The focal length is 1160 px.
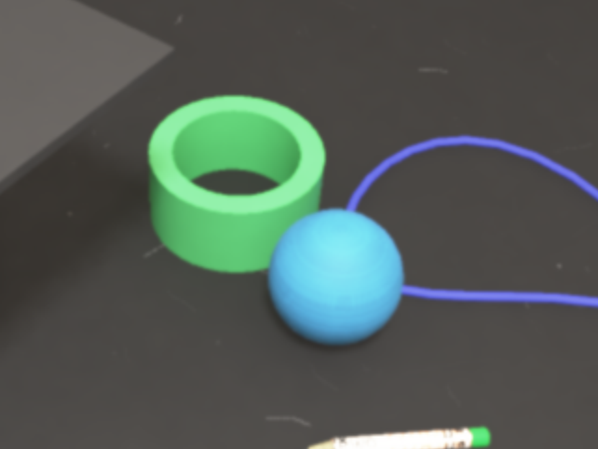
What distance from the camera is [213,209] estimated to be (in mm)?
640

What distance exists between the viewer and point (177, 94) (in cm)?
78.5

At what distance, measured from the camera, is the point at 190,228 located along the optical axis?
65.6 cm

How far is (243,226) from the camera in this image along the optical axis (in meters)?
0.648

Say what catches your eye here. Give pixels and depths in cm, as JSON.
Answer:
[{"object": "ball", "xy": [336, 276], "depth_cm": 59.1}, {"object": "pen", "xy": [401, 444], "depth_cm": 58.9}]

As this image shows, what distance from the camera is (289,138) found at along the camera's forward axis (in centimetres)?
69.7

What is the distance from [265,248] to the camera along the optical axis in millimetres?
665
